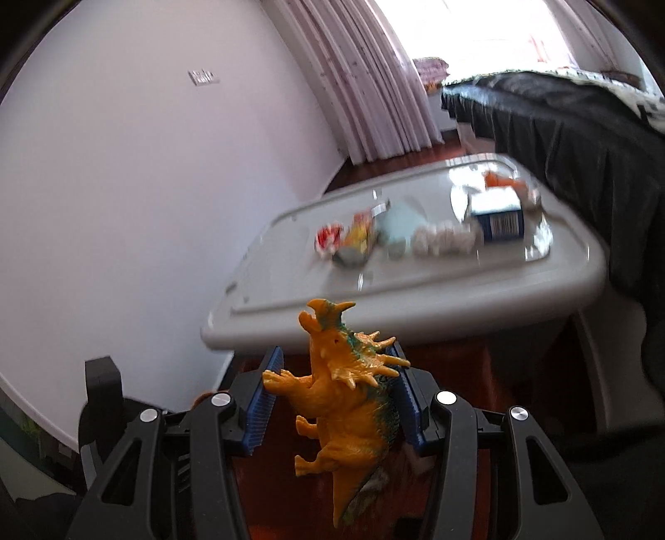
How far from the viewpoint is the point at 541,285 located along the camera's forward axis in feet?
0.66

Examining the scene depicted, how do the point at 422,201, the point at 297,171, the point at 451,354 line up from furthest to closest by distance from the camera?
the point at 297,171
the point at 422,201
the point at 451,354

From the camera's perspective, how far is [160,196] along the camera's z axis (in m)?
0.59

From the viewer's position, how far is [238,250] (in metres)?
0.88

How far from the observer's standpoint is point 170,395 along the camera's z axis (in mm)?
550

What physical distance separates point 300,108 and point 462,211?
1.62m

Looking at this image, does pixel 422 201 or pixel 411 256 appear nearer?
pixel 411 256

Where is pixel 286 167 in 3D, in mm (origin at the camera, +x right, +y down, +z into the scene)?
(-260, -642, 1234)

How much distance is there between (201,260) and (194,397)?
1.394ft

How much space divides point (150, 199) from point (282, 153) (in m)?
0.83

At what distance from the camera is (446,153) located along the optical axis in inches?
63.77

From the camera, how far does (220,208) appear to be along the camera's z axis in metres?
0.81

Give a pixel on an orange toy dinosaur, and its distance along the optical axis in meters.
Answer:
[345,399], 0.089 meters

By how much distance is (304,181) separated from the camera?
1389 mm

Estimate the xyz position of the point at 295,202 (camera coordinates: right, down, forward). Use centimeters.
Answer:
(-21.0, -44.8, 127.7)

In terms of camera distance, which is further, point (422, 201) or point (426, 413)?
point (422, 201)

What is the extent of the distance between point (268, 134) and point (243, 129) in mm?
194

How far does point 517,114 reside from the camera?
349 millimetres
